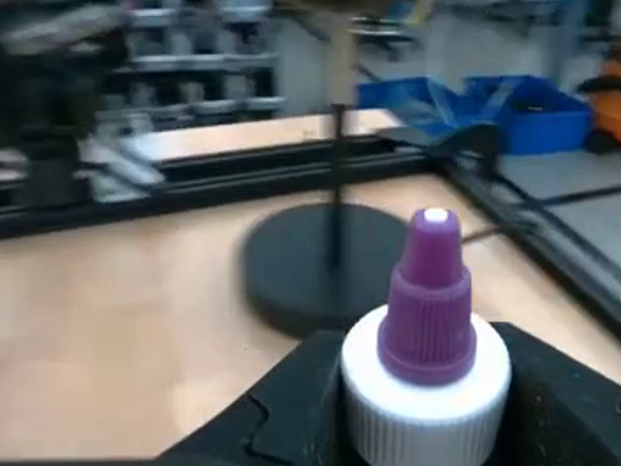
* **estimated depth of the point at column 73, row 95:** 456 mm.
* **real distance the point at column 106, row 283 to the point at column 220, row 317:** 98 mm.
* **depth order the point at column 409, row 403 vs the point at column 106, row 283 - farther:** The point at column 106, row 283.
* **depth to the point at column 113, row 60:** 301 mm.
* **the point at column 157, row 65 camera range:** 1992 mm.
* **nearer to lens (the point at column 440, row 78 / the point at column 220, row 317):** The point at column 220, row 317.
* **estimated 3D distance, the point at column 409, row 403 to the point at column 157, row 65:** 2068 mm.
